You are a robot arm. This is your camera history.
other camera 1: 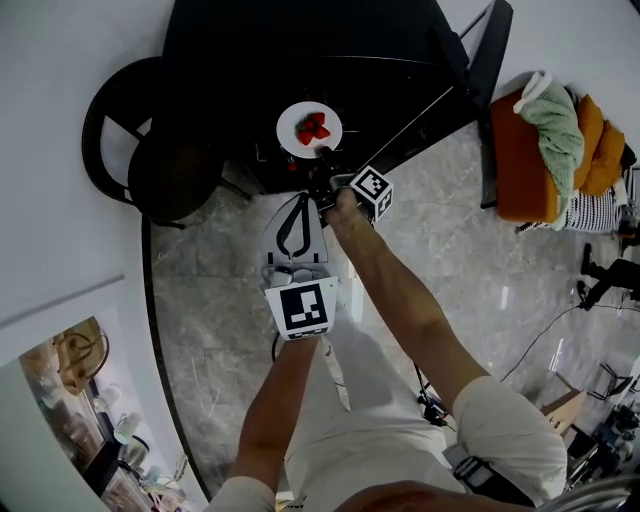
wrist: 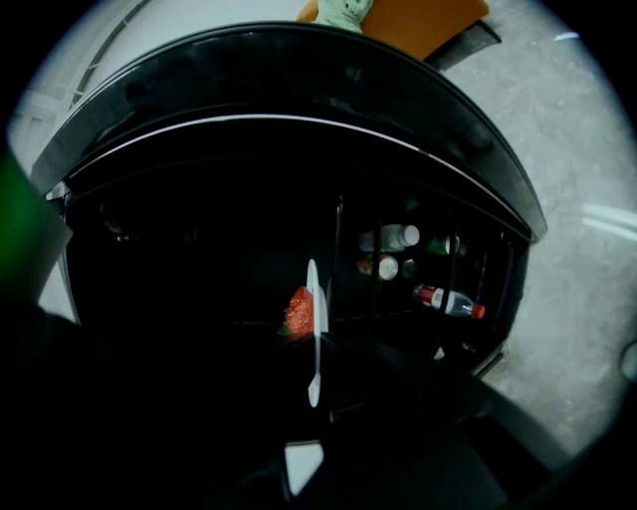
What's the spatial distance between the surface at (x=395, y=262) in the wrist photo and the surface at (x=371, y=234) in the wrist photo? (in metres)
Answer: 0.091
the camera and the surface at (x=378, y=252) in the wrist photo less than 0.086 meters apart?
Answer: Nope.
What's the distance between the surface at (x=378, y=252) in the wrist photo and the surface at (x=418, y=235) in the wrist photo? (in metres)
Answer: 0.134
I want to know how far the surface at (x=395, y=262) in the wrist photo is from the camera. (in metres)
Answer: 0.339
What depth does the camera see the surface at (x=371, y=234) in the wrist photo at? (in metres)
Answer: 0.368
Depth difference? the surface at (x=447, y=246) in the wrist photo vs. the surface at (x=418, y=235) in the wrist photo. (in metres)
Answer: 0.071
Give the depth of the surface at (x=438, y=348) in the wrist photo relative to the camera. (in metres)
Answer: 0.259
